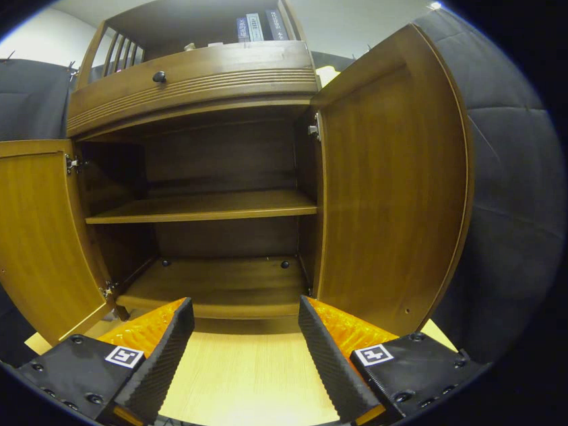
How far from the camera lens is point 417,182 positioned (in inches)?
5.62

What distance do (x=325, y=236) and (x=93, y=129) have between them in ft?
1.87

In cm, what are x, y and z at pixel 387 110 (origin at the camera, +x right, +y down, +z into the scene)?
(9.8, -10.2, 15.9)

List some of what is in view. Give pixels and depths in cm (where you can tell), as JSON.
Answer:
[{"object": "table", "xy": [244, 381]}, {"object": "cabinet", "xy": [197, 87], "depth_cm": 30.8}, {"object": "bare shelf", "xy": [204, 206]}, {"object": "knobbed drawer", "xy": [159, 78], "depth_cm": 28.0}]

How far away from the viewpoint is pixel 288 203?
0.45 meters

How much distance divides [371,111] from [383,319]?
24.2 centimetres

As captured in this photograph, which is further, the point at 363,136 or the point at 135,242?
the point at 135,242

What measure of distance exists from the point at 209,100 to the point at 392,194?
34.5cm

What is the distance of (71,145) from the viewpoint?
0.30 m

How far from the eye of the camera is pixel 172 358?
0.08 m

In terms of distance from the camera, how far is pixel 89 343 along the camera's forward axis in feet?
0.15

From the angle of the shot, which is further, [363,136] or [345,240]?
[345,240]

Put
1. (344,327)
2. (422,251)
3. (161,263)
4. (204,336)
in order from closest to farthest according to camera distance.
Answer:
1. (344,327)
2. (422,251)
3. (204,336)
4. (161,263)

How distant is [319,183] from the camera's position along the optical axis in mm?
400

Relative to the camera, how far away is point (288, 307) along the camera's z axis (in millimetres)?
518

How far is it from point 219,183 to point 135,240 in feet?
1.25

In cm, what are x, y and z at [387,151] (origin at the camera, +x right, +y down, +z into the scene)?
(9.9, -6.3, 17.7)

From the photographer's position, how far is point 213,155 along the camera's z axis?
671 mm
